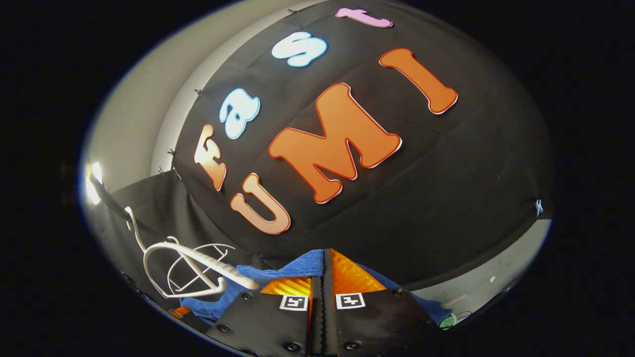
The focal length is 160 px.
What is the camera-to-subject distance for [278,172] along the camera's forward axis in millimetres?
585

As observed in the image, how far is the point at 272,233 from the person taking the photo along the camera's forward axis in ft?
2.327

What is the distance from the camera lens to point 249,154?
23.87 inches

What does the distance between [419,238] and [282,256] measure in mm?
701

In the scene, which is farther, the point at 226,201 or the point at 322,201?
the point at 226,201

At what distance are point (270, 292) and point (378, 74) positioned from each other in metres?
0.610

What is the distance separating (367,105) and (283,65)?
389 mm

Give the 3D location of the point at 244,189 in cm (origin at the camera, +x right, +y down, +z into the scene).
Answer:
(-33.5, 3.7, 66.2)

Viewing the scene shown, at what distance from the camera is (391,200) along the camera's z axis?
50.6cm

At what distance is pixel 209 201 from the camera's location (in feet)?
2.456

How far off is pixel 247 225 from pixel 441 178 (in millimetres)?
895

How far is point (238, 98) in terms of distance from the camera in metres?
0.556

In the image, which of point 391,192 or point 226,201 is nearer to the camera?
point 391,192

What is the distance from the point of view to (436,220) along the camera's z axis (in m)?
0.484

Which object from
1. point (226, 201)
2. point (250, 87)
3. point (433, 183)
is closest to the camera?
point (433, 183)

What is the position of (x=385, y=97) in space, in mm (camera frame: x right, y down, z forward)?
(208, -300, 401)

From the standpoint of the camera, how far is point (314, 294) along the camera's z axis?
0.072 meters

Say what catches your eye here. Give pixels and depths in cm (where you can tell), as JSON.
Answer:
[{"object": "bare white hanger", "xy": [199, 263]}, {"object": "pale floor strip", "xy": [491, 278]}, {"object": "blue garment", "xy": [292, 268], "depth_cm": 10.1}]
